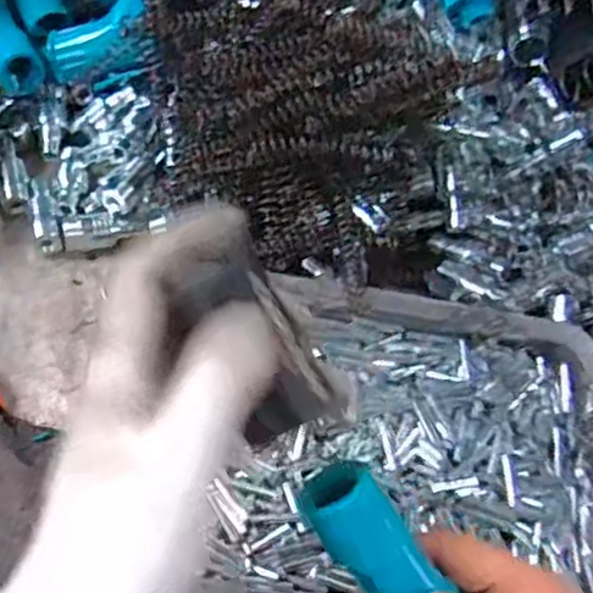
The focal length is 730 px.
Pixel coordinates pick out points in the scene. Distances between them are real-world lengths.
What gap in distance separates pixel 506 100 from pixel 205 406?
388 mm

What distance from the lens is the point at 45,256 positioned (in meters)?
0.445

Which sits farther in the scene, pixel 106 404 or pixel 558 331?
pixel 558 331

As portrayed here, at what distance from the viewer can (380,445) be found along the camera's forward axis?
407 mm

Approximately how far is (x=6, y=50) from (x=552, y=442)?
395mm

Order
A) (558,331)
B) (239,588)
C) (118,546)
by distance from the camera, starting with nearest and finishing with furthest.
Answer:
1. (118,546)
2. (239,588)
3. (558,331)

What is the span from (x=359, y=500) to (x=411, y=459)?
14.6 centimetres

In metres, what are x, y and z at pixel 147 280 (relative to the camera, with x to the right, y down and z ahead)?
(-0.052, -0.005, 0.249)

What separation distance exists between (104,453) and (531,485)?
272 mm

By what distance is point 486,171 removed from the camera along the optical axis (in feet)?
1.544

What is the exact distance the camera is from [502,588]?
0.288 m

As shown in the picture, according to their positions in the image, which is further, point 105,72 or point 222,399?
point 105,72

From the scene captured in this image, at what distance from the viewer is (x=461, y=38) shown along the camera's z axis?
0.535 meters

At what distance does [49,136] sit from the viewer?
467 millimetres

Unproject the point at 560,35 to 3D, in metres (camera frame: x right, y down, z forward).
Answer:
(0.155, -0.156, 0.521)

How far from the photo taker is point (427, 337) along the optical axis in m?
0.437

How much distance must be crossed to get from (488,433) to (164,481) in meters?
0.251

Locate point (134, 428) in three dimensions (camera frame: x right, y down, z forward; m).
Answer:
(-0.050, 0.041, 0.217)

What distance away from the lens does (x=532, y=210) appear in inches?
18.60

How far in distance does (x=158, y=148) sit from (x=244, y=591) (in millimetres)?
275

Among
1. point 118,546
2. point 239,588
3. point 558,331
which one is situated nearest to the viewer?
point 118,546

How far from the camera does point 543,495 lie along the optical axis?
414 millimetres

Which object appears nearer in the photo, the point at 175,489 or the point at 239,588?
the point at 175,489
